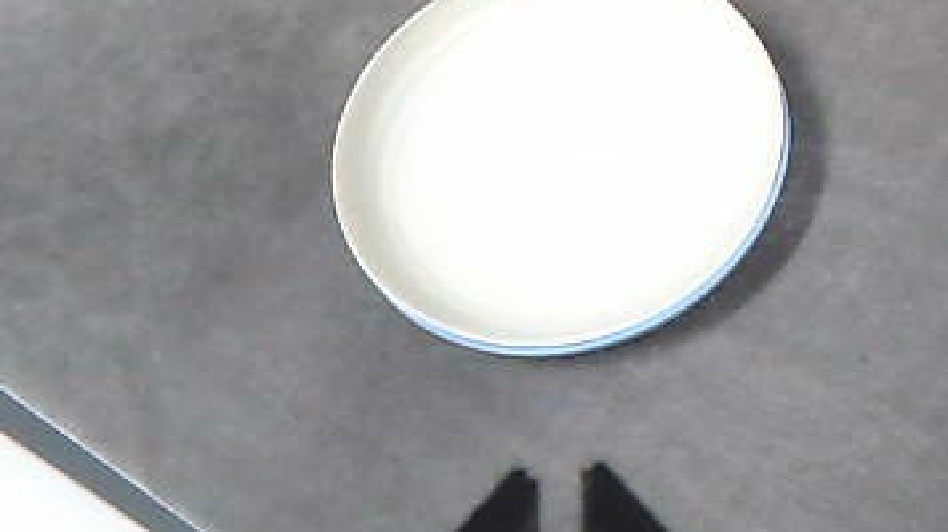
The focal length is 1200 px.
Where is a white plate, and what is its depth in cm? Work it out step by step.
Location: (560, 155)
Opposite edges: (355, 256), (765, 52)
Apparent size = sqrt((765 - 355)**2 + (256 - 52)**2) = 458 px
Real size ~ 20.0 cm
Depth = focal length * real size / apparent size = 1200 * 20.0 / 458 = 52.4 cm
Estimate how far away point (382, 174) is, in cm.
56.0
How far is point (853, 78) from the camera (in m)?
0.53
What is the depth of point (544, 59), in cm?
57.3
